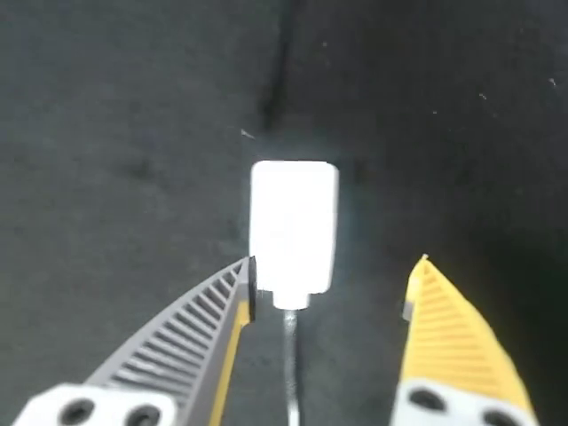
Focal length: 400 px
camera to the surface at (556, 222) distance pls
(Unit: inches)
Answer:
5.9 in
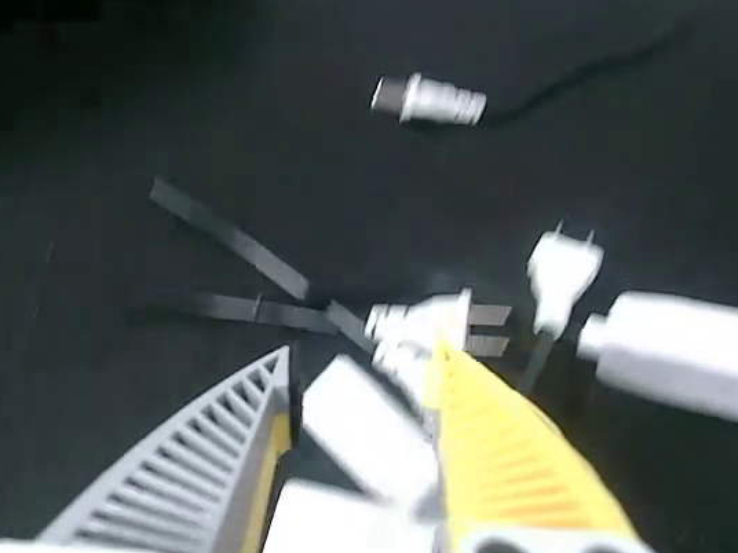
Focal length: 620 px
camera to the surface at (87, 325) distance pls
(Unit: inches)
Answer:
9.8 in
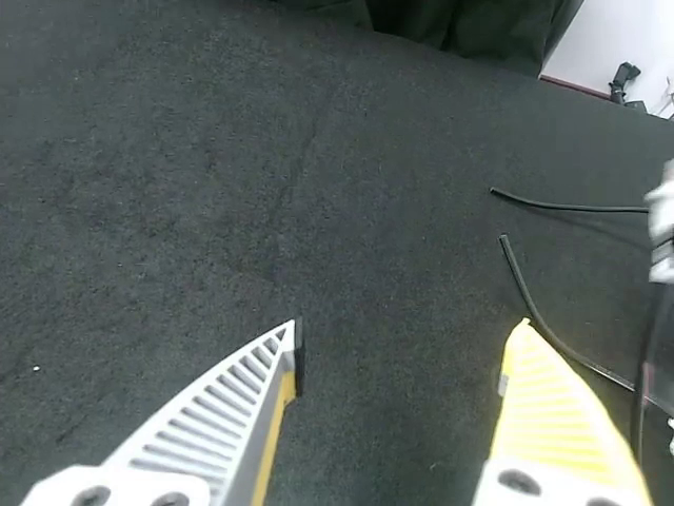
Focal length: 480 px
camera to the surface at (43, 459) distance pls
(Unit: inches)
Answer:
7.9 in
